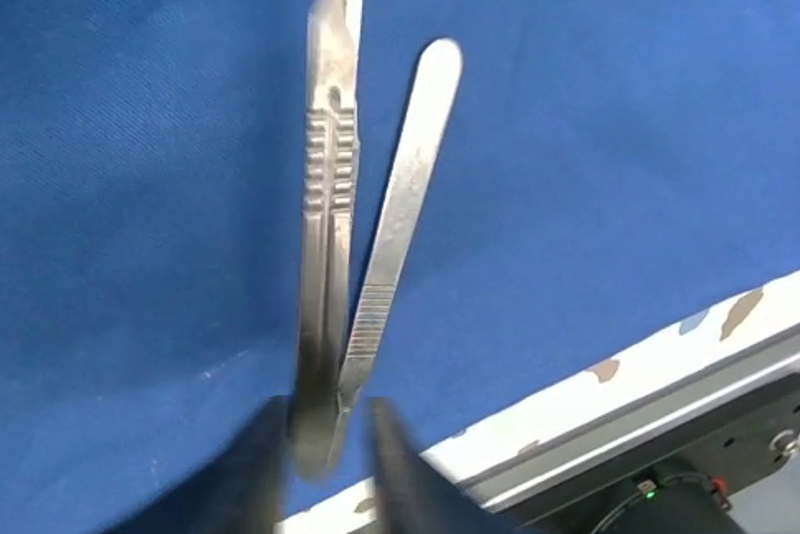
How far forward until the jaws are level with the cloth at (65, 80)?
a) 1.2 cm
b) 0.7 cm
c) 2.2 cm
c
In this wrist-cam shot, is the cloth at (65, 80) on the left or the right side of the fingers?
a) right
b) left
b
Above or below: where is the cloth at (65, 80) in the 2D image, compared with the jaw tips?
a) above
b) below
a
